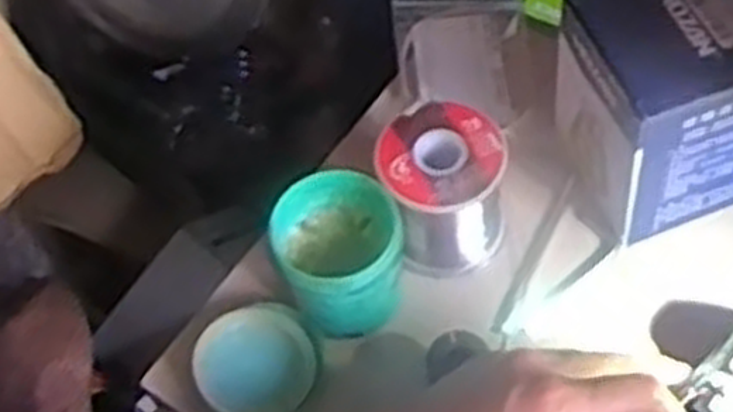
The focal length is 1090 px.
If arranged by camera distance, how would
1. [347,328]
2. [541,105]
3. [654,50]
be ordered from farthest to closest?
[541,105]
[347,328]
[654,50]

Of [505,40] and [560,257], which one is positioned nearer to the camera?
[560,257]

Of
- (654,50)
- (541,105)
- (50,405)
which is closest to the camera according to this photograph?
(654,50)

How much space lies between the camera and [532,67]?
624 mm

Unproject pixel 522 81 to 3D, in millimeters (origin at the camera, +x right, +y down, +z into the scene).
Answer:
(89, -71, 621)

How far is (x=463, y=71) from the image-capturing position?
632mm

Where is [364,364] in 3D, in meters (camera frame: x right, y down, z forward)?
(-0.001, 0.080, 0.549)

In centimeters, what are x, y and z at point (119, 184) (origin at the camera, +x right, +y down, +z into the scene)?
(-23.0, -2.0, 102.8)

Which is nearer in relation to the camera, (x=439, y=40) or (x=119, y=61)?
(x=439, y=40)

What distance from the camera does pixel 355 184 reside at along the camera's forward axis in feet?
1.77

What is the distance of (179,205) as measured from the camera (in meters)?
1.02

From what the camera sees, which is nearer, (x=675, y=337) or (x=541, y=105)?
(x=675, y=337)

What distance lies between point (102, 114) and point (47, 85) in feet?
0.76

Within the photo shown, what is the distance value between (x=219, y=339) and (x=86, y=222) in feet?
1.73

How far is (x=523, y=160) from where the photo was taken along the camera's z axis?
596mm

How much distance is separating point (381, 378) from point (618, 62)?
0.631 feet

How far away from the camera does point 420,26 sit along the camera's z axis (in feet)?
2.13

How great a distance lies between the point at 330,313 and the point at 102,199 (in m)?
0.56

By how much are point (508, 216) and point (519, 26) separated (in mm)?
123

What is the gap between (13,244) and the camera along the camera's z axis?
1005 mm

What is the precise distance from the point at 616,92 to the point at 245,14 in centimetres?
59.6

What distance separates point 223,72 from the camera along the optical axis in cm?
102.7

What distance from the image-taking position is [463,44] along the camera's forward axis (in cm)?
64.0
